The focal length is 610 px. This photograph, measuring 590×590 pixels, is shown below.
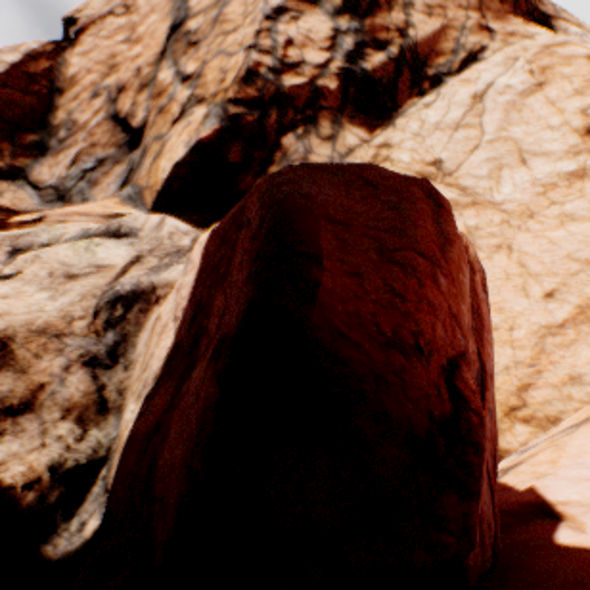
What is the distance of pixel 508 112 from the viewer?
18.7 metres

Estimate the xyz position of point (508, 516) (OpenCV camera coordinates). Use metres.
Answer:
(2.05, 2.13, 5.47)

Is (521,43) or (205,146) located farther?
(521,43)

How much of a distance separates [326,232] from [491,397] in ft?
7.36

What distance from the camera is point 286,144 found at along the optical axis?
1812 centimetres

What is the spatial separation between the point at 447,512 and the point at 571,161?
1600cm

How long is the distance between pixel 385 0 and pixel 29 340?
19.1m

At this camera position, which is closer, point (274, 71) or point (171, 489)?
point (171, 489)

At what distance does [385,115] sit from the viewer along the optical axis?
19791mm

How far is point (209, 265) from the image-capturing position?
17.8 feet

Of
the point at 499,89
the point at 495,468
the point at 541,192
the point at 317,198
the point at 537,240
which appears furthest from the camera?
the point at 499,89

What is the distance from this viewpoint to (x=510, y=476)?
25.5 ft

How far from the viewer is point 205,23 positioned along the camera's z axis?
21761 mm

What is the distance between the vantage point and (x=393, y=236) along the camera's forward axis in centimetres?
373

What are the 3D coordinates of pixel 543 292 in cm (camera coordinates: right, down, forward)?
(511, -8, 1204)

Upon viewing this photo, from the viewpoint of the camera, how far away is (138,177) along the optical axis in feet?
65.9

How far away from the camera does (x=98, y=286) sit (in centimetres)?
716

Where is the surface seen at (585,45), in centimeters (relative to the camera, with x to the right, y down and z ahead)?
(1035, -889, 2145)

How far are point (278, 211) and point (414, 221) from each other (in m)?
0.94

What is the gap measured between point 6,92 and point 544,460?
22.7m

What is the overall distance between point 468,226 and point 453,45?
29.4ft

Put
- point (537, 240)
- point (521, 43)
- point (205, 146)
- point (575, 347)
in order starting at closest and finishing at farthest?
1. point (575, 347)
2. point (537, 240)
3. point (205, 146)
4. point (521, 43)

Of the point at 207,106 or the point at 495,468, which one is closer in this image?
the point at 495,468
